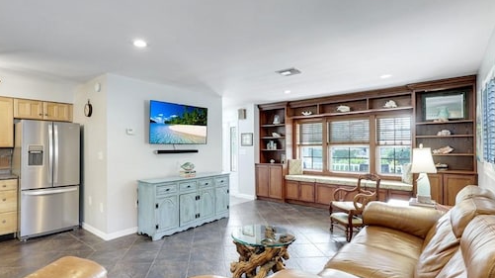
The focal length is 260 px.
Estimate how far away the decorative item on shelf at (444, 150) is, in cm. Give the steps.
Edges: (432, 153), (453, 148)
Real size ≈ 35.3 cm
Apparent size = √((453 − 432)² + (153 − 148)²) = 22 px
Distance = focal length × real size / apparent size = 260 × 35.3 / 22 = 417.2 cm
